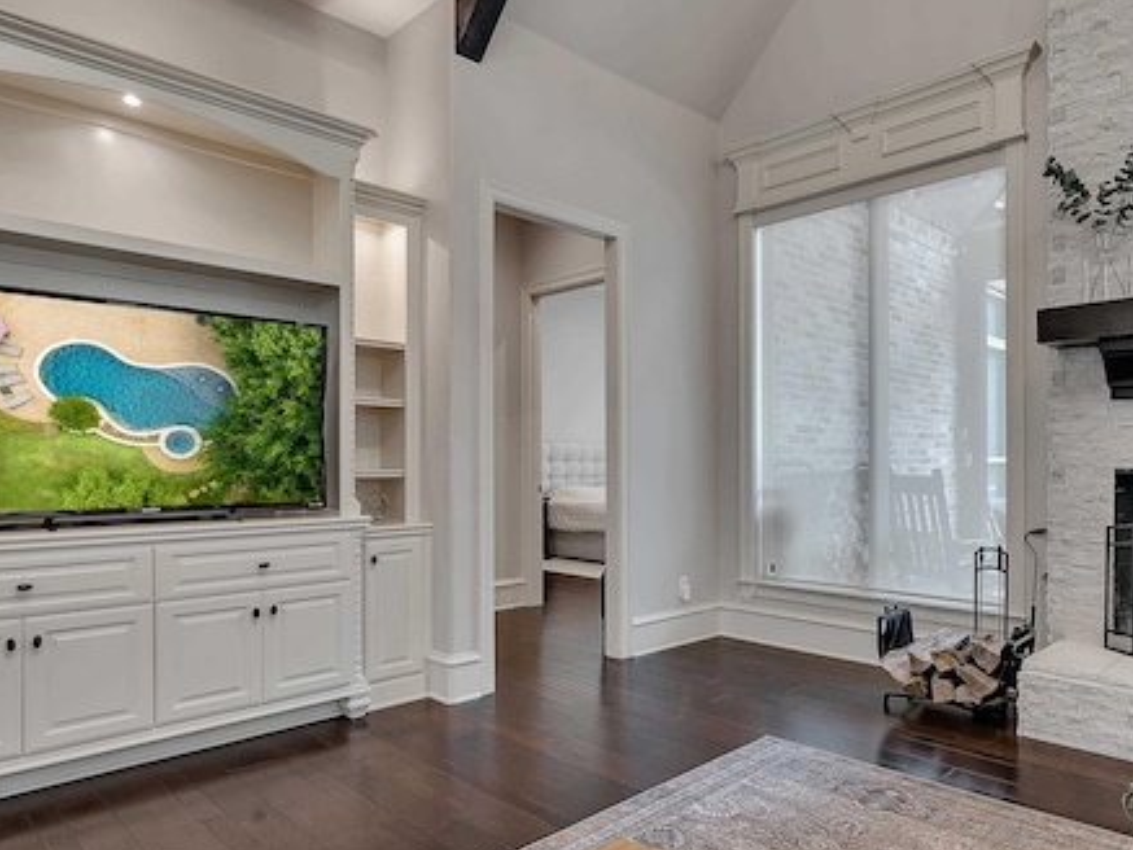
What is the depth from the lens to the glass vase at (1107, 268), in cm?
351.0
